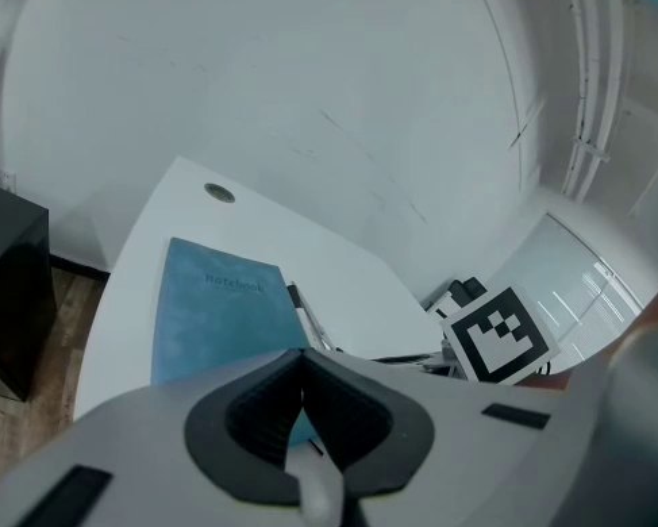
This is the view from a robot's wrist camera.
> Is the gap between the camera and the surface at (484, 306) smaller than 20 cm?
Yes
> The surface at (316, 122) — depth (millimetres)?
612 mm
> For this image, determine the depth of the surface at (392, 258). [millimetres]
1385 mm
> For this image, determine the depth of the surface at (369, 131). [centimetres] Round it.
72 cm
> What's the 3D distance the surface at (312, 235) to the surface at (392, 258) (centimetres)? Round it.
98 cm
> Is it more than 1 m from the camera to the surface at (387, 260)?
Yes
